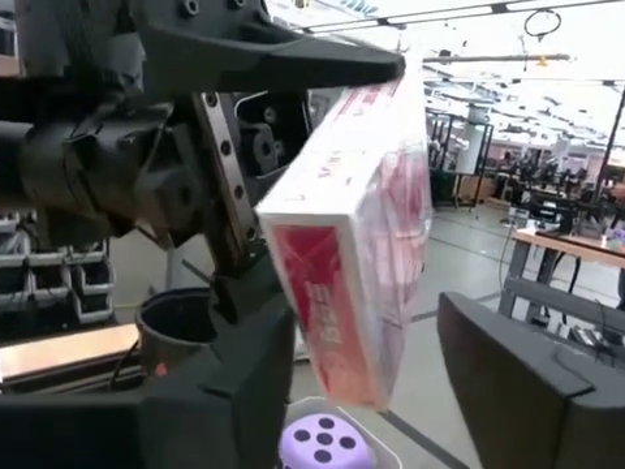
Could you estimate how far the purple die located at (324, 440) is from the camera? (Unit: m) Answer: 0.42
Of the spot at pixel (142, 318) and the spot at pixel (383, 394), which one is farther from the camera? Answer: spot at pixel (142, 318)
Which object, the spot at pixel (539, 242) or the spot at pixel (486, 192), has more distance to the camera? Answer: spot at pixel (486, 192)
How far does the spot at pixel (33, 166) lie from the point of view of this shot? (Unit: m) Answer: 0.22
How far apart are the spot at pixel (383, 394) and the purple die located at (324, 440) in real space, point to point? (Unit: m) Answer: 0.35
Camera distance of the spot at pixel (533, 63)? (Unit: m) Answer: 4.60
